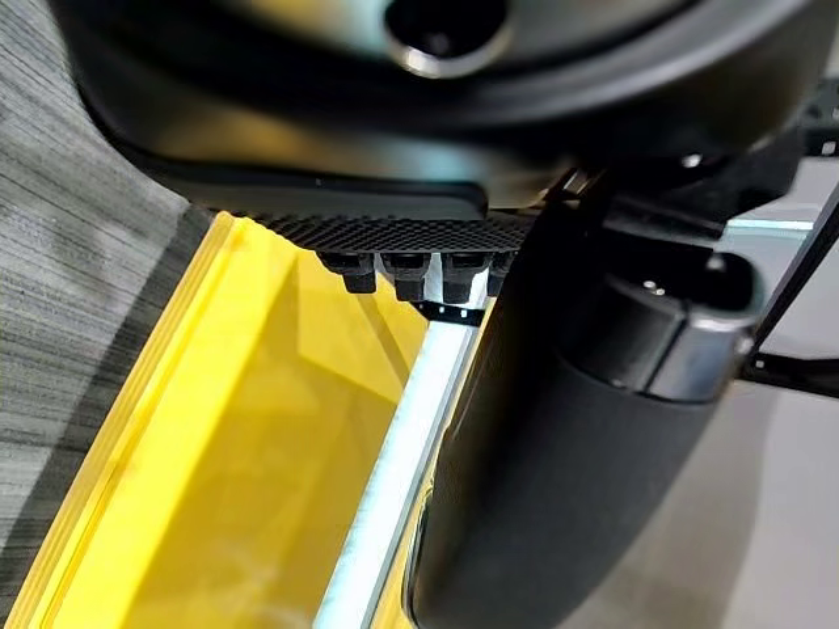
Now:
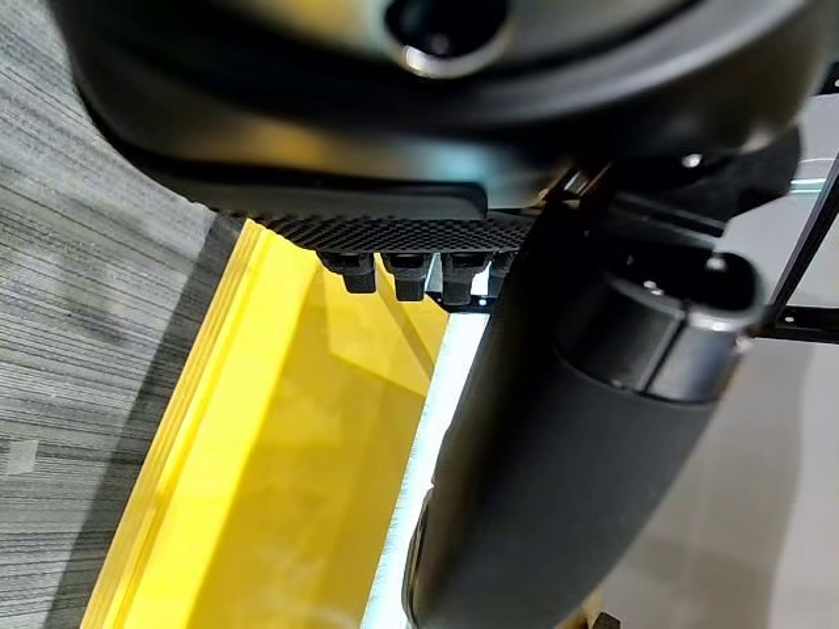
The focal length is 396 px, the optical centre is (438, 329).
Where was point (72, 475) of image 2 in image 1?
[13, 459]
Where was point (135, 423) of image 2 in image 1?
[86, 410]
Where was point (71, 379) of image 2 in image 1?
[19, 360]
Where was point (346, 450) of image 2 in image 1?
[308, 453]
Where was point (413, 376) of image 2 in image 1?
[386, 382]
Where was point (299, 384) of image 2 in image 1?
[262, 384]
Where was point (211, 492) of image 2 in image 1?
[155, 492]
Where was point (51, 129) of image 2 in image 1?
[20, 96]
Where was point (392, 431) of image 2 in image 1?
[359, 436]
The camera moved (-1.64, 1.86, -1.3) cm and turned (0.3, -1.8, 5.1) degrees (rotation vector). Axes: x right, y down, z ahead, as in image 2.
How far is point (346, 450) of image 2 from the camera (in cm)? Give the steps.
Match in image 1: (308, 453)
Lens distortion: small
With the camera's turn undone = (308, 453) rotated by (-0.3, 1.8, -5.1) degrees = (333, 465)
Shift in y = 465 - 450 = 15 px
Pixels from centre = 465 - 329 = 136 px
Depth = (focal length · move down - pixels from centre · move ahead) / shift = (396 · 1.86 - 136 · (-1.3)) / 15 = (736.56 - (-176.8)) / 15 = 913.36 / 15 = 60.9 cm
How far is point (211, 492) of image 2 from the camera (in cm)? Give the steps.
Match in image 1: (155, 492)
Lens distortion: small
With the camera's turn undone = (155, 492) rotated by (-0.3, 1.8, -5.1) degrees = (188, 515)
Shift in x = 188 - 211 = -23 px
Pixels from centre = 188 - 438 = -250 px
Depth = (focal length · move right - pixels from centre · move ahead) / shift = (396 · (-1.64) - (-250) · (-1.3)) / (-23) = (-649.44 - 325) / (-23) = -974.44 / (-23) = 42.4 cm
